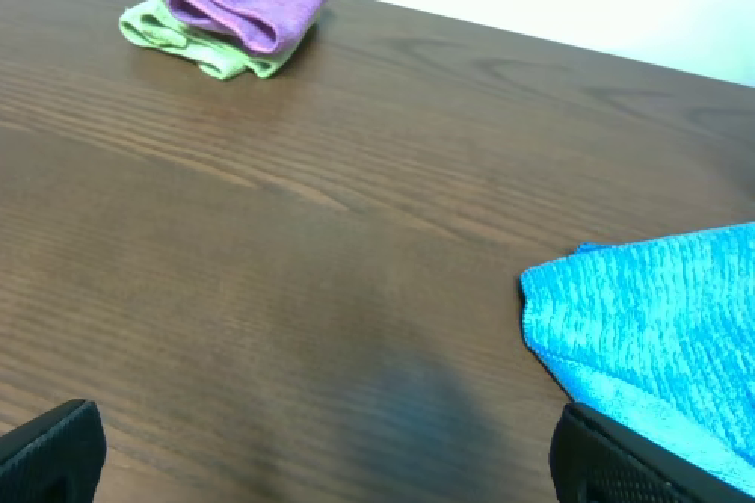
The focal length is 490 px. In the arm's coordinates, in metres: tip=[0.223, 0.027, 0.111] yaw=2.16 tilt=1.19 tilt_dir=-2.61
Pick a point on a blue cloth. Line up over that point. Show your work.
Blue cloth: at (663, 320)
Spot straight below the gripper: below the image
Error right in the image ≈ 0.212 m
Error up in the image ≈ 0.121 m
Image right, in the arm's axes = (cos(yaw), sin(yaw)) = (cos(2.16), sin(2.16)) = (-0.556, 0.831)
Image up, in the arm's axes = (-sin(yaw), cos(yaw)) = (-0.831, -0.556)
Move = error right · image right + error up · image up = 0.212 · (-0.556, 0.831) + 0.121 · (-0.831, -0.556) = (-0.218, 0.109) m
Goal = tip + move = (0.223, 0.027) + (-0.218, 0.109) = (0.005, 0.136) m
Length of the move = √((-0.218)² + 0.109²) = 0.244 m
Lined up before the move (within 0.02 m)? 0.244 ≥ 0.02, so no
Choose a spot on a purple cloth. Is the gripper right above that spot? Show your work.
Purple cloth: at (261, 12)
Spot straight below the gripper: below the image
Error right in the image ≈ -0.039 m
Error up in the image ≈ 0.347 m
Image right, in the arm's axes = (cos(yaw), sin(yaw)) = (cos(2.16), sin(2.16)) = (-0.556, 0.831)
Image up, in the arm's axes = (-sin(yaw), cos(yaw)) = (-0.831, -0.556)
Move = error right · image right + error up · image up = -0.039 · (-0.556, 0.831) + 0.347 · (-0.831, -0.556) = (-0.267, -0.225) m
Goal = tip + move = (0.223, 0.027) + (-0.267, -0.225) = (-0.044, -0.198) m
Length of the move = √((-0.267)² + (-0.225)²) = 0.349 m
Lined up (within 0.02 m)? 0.349 ≥ 0.02, so no
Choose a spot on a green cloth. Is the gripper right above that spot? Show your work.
Green cloth: at (150, 27)
Spot straight below the gripper: below the image
Error right in the image ≈ -0.129 m
Error up in the image ≈ 0.362 m
Image right, in the arm's axes = (cos(yaw), sin(yaw)) = (cos(2.16), sin(2.16)) = (-0.556, 0.831)
Image up, in the arm's axes = (-sin(yaw), cos(yaw)) = (-0.831, -0.556)
Move = error right · image right + error up · image up = -0.129 · (-0.556, 0.831) + 0.362 · (-0.831, -0.556) = (-0.229, -0.308) m
Goal = tip + move = (0.223, 0.027) + (-0.229, -0.308) = (-0.006, -0.281) m
Length of the move = √((-0.229)² + (-0.308)²) = 0.384 m
Lined up (within 0.02 m)? 0.384 ≥ 0.02, so no
